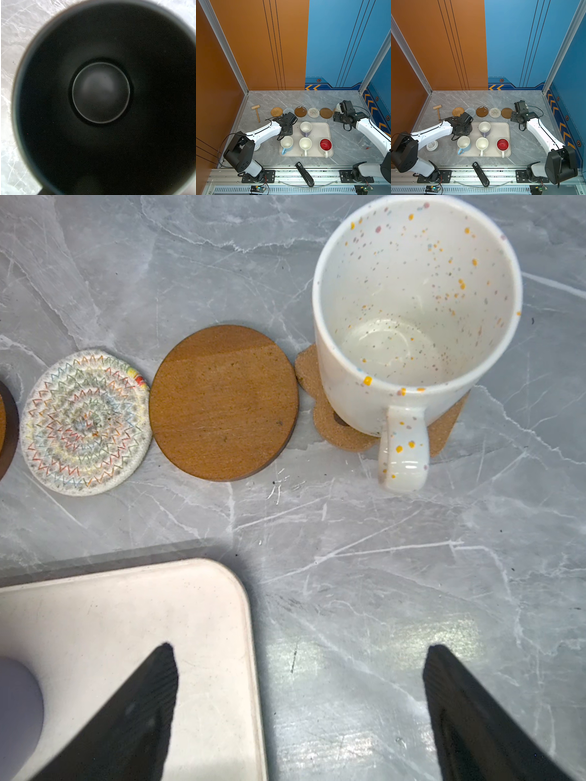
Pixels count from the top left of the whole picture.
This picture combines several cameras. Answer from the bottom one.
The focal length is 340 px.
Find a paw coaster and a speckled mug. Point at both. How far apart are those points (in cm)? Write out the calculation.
Paw coaster: pixel (325, 422), depth ≈ 24.1 cm
Speckled mug: pixel (414, 308), depth ≈ 22.0 cm
Gap in the image plane ≈ 8.8 cm
Depth gap = 24.1 - 22.0 = 2.1 cm
Total distance = √(gap in the image plane² + depth gap²) = √(8.8² + 2.1²) = 9.0 cm
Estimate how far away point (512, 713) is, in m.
0.209
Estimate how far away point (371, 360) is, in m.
0.235
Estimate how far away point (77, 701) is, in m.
0.229
